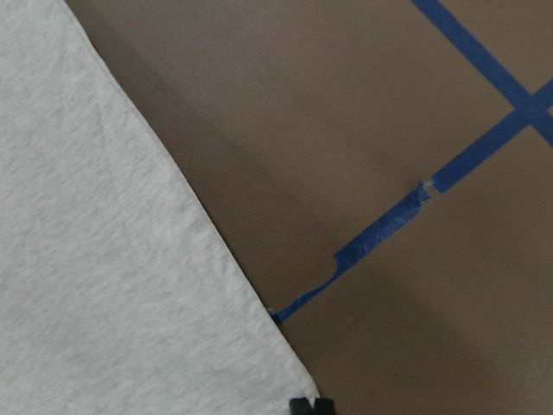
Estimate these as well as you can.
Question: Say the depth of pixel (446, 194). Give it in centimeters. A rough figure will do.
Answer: 19 centimeters

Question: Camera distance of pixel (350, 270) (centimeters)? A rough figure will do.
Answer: 19 centimeters

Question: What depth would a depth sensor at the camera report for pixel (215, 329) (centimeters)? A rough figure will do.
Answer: 19 centimeters

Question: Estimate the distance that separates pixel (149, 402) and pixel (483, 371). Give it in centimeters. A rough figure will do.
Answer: 16 centimeters

